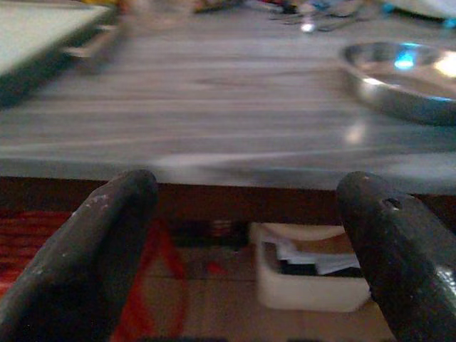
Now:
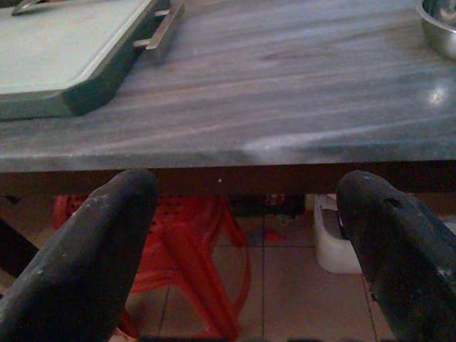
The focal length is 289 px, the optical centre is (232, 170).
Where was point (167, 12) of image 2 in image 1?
[112, 28]
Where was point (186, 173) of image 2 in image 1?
hidden
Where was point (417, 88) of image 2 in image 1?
[332, 123]
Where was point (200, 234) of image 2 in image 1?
hidden
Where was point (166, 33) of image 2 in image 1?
[103, 45]
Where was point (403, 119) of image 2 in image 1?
[316, 149]
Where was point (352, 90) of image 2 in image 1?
[274, 119]
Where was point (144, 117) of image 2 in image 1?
[57, 123]
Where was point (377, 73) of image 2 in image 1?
[299, 106]
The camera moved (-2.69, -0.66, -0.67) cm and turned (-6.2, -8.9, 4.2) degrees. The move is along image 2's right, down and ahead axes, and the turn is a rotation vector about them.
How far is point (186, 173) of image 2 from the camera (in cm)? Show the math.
Match in image 1: hidden, so can't triangulate
Depth by eye: about 20.2 cm
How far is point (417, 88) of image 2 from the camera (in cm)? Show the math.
Match in image 1: (332, 123)
Lens distortion: small
Without the rotation = (332, 123) rotated by (6.2, 8.9, -4.2) degrees = (384, 76)
Parallax in x = 384 - 417 = -33 px
Pixels from centre = 384 - 232 = 152 px
Depth = (focal length * move right - pixels from centre * move ahead) / parallax = (289 * (-2.69) - 152 * (-0.67)) / (-33) = (-777.41 - (-101.84)) / (-33) = -675.57 / (-33) = 20.5 cm
